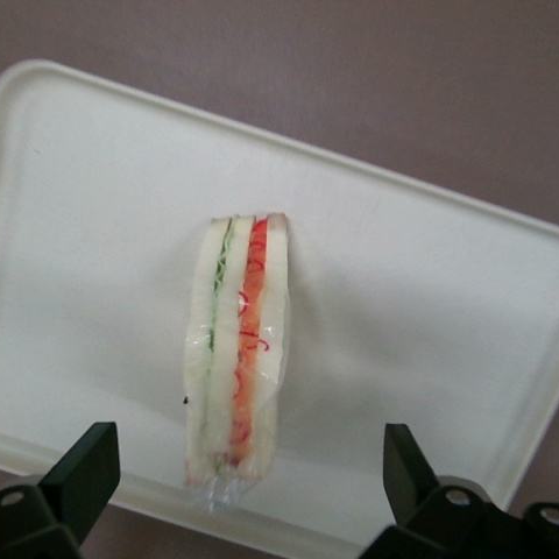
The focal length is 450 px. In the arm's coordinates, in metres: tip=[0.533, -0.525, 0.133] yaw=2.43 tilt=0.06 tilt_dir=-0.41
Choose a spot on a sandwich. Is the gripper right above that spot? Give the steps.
Sandwich: at (239, 361)
Going straight down, the gripper lands at: (268, 375)
Gap right in the picture ≈ -0.014 m
Gap up in the picture ≈ 0.007 m
Picture right, in the arm's axes = (cos(yaw), sin(yaw)) = (cos(2.43), sin(2.43)) = (-0.757, 0.653)
Picture up, in the arm's axes = (-sin(yaw), cos(yaw)) = (-0.653, -0.757)
Move = gap right × picture right + gap up × picture up = -0.014 × (-0.757, 0.653) + 0.007 × (-0.653, -0.757) = (0.006, -0.014) m
Target = tip + move = (0.533, -0.525) + (0.006, -0.014) = (0.539, -0.539) m
Distance to move = √(0.006² + (-0.014)²) = 0.015 m
Lined up (within 0.02 m)? 0.015 < 0.02, so yes
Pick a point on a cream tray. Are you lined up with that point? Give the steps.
Cream tray: at (437, 303)
Going straight down, the gripper lands at: (268, 375)
Gap right in the picture ≈ 0.099 m
Gap up in the picture ≈ 0.018 m
Picture right, in the arm's axes = (cos(yaw), sin(yaw)) = (cos(2.43), sin(2.43)) = (-0.757, 0.653)
Picture up, in the arm's axes = (-sin(yaw), cos(yaw)) = (-0.653, -0.757)
Move = gap right × picture right + gap up × picture up = 0.099 × (-0.757, 0.653) + 0.018 × (-0.653, -0.757) = (-0.087, 0.051) m
Target = tip + move = (0.533, -0.525) + (-0.087, 0.051) = (0.446, -0.474) m
Distance to move = √((-0.087)² + 0.051²) = 0.101 m
Lined up (within 0.02 m)? 0.101 ≥ 0.02, so no
